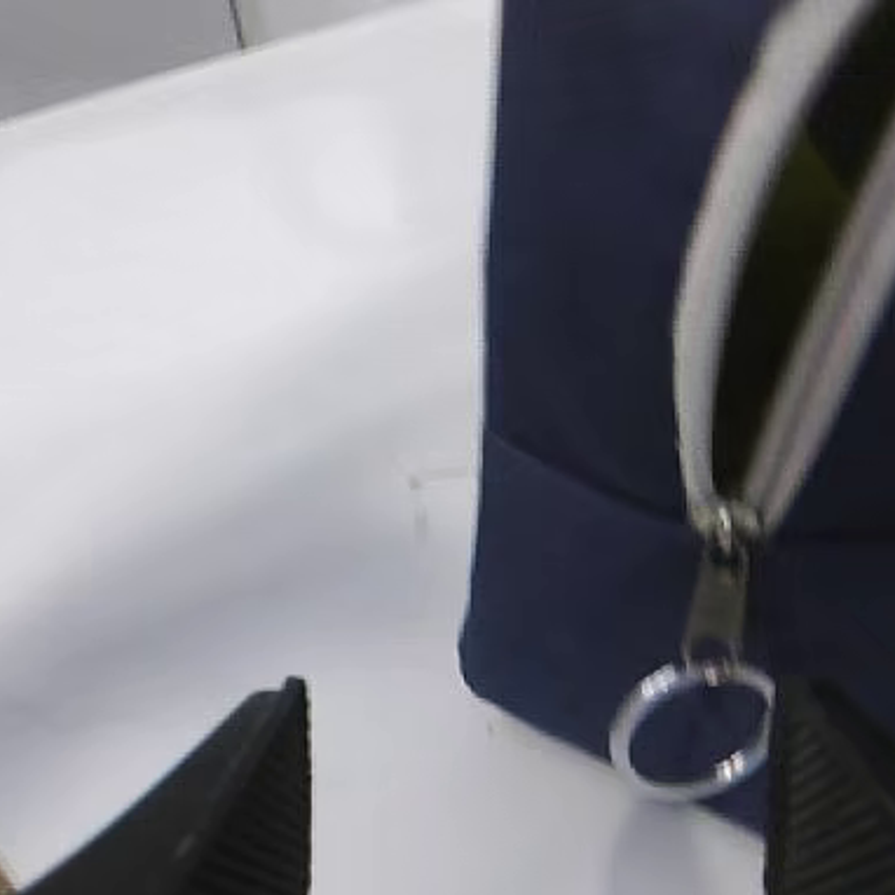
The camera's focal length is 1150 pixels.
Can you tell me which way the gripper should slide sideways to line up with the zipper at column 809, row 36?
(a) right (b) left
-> (a) right
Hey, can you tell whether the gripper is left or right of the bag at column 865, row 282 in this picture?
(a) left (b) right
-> (a) left
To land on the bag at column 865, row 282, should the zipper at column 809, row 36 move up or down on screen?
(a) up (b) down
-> (b) down
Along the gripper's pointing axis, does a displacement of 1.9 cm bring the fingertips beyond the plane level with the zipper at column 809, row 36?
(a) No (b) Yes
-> (a) No
